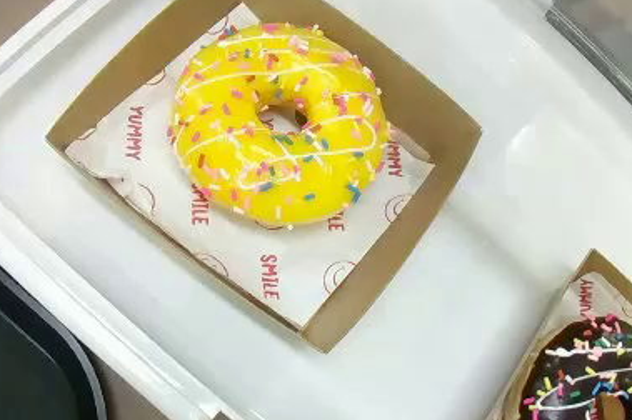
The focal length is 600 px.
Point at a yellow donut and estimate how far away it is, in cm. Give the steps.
Location: (280, 179)
Opposite edges: (175, 100), (383, 145)
Size in pixels = √((383 − 175)² + (145 − 100)²) = 213 px
True size ≈ 8.8 cm
Depth = focal length × true size ÷ size in pixels = 600 × 8.8 ÷ 213 = 24.8 cm
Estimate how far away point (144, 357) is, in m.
0.226
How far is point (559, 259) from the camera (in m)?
0.281
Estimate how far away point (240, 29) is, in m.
0.247
